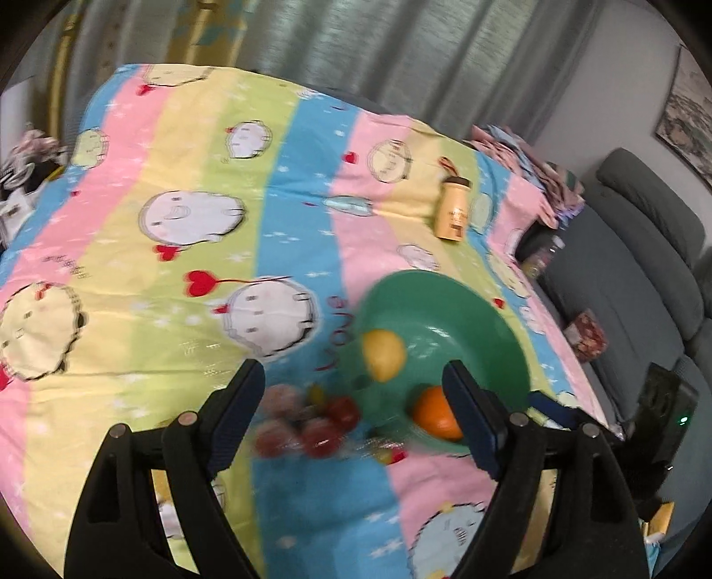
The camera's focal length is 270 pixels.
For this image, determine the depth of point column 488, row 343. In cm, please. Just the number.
31.4
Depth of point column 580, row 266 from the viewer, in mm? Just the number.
612
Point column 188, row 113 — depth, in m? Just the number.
0.333
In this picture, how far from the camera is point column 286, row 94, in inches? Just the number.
15.7
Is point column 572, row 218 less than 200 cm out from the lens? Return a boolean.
true
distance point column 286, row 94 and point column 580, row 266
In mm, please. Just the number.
879
